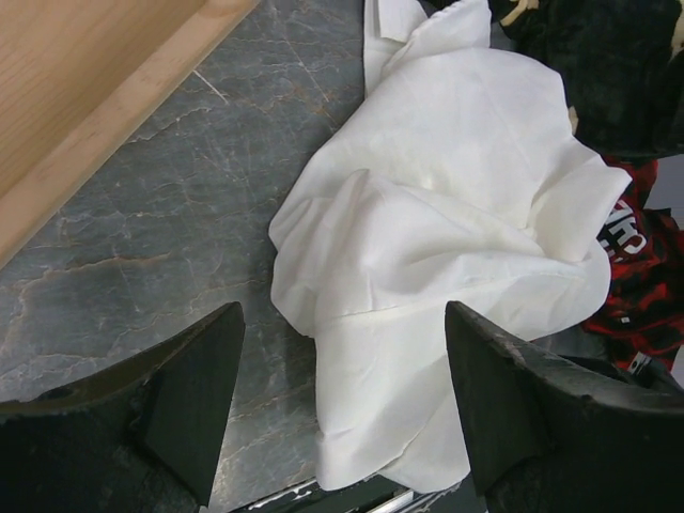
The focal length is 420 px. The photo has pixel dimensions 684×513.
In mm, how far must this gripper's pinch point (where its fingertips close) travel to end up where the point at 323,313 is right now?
110

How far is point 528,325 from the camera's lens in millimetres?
364

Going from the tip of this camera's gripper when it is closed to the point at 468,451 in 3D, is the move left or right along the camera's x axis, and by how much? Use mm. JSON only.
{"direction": "right", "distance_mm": 37}

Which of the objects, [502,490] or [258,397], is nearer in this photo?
[502,490]

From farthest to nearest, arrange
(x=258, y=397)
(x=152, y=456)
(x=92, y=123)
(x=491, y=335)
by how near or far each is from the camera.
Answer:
(x=258, y=397) > (x=92, y=123) > (x=491, y=335) > (x=152, y=456)

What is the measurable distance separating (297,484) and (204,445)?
0.249 m

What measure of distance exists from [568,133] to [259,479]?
41.1 centimetres

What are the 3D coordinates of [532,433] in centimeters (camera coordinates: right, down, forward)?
(3.5, 3.4, 7.8)

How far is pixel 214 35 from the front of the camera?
0.797 feet

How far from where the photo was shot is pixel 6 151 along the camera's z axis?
0.219 meters

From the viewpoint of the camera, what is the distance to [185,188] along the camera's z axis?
27.9cm

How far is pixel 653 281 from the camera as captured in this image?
1.828ft

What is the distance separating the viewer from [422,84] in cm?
34.9

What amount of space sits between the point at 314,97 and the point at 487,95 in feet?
0.534

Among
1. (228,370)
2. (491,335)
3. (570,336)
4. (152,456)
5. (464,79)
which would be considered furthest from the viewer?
(570,336)

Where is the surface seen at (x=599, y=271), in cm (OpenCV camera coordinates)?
(24.3, 1.6, 40.1)

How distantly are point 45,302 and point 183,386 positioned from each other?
192mm

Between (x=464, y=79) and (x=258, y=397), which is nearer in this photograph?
(x=258, y=397)

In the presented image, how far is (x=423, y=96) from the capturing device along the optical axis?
34.9cm

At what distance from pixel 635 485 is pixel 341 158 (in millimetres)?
301

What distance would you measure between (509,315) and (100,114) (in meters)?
0.318

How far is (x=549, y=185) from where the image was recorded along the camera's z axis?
38.7 centimetres

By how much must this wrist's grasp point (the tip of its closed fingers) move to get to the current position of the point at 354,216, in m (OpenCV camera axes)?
(0.006, -0.046, 0.136)

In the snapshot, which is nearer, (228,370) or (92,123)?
(228,370)

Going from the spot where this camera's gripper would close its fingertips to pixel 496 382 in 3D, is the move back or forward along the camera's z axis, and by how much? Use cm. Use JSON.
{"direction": "back", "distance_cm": 5.3}

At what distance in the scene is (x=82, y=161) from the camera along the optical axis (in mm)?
201

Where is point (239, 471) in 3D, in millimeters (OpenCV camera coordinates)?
(-77, 154, 295)
